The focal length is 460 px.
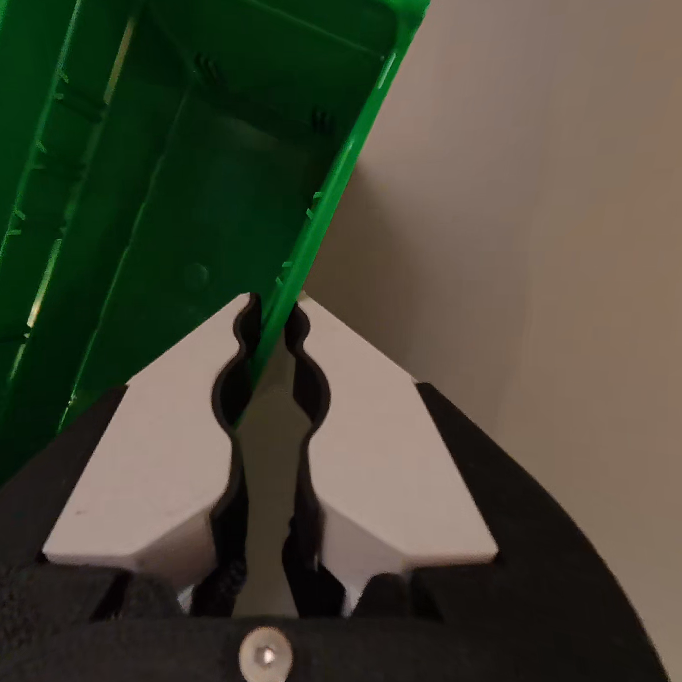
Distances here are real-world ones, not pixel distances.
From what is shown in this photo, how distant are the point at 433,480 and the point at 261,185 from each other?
0.172 metres

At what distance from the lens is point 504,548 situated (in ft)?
0.226

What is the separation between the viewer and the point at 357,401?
0.300 feet

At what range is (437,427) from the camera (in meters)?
0.088

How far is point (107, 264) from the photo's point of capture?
0.203m

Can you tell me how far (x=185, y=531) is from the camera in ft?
0.209

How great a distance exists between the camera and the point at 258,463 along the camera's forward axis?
0.234 meters

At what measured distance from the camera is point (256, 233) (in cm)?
21.4

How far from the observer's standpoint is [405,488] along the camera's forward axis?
0.075 metres

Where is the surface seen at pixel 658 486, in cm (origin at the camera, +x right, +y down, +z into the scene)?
(12.4, 5.8, 20.7)

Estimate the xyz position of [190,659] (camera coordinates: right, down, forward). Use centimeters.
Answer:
(-1.6, 3.4, 4.7)

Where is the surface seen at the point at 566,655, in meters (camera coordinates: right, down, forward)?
(0.025, 0.036, 0.058)

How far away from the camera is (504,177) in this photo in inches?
8.31
